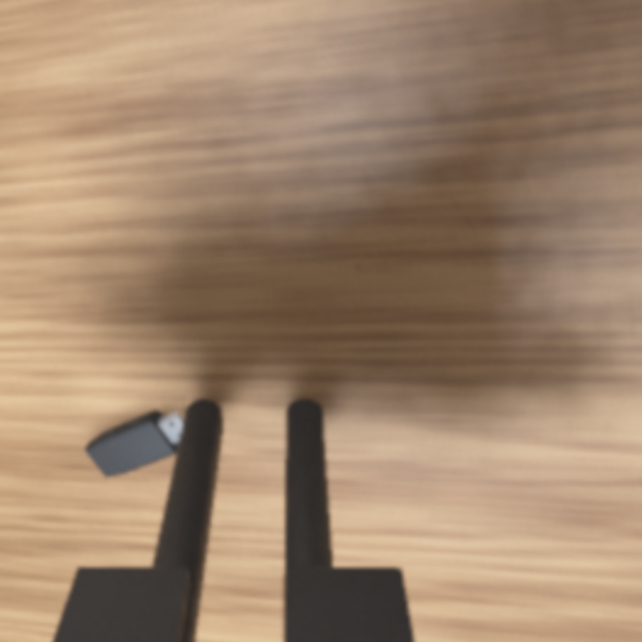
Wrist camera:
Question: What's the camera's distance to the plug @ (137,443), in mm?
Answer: 177 mm

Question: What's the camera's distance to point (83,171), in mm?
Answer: 148 mm

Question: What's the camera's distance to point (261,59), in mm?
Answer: 130 mm

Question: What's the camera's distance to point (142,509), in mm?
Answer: 197 mm

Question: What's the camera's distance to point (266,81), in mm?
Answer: 132 mm

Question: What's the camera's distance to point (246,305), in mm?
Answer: 158 mm

